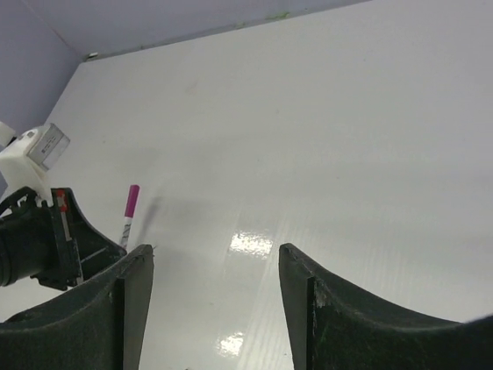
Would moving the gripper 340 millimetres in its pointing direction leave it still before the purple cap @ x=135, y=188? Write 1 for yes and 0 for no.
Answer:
0
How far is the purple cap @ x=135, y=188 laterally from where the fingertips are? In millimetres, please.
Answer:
108 millimetres left
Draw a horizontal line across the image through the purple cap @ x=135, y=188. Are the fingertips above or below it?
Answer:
below
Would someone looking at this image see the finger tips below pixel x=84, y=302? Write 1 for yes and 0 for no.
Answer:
0
